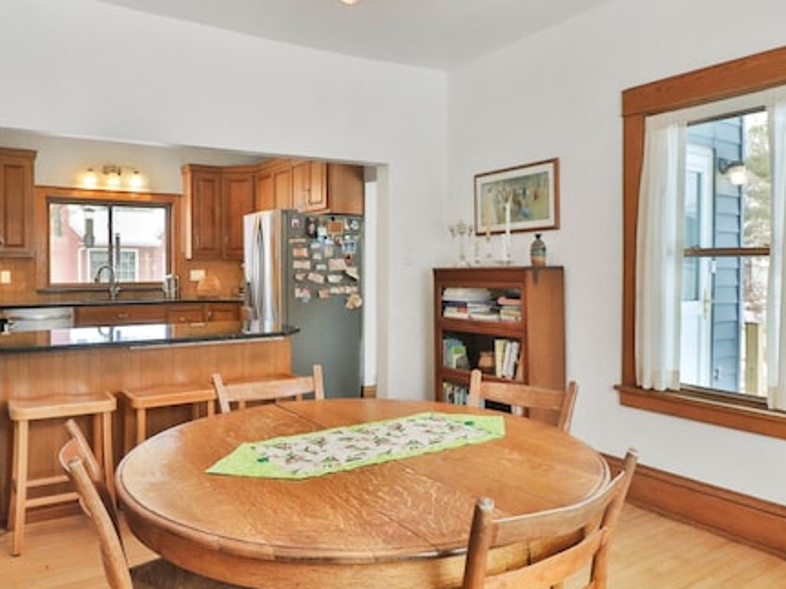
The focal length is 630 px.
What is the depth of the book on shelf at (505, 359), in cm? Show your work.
Edge pixels: (507, 339), (507, 379)
Real size ≈ 24.9 cm
Size in the image = 379 − 339 = 40 px
Distance = focal length × real size ÷ size in the image = 630 × 24.9 ÷ 40 = 392.2 cm
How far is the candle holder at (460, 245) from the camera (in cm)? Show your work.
Edge pixels: (460, 220), (462, 266)
Real size ≈ 34.0 cm
Size in the image = √((462 − 460)² + (266 − 220)²) = 46 px
Distance = focal length × real size ÷ size in the image = 630 × 34.0 ÷ 46 = 465.7 cm
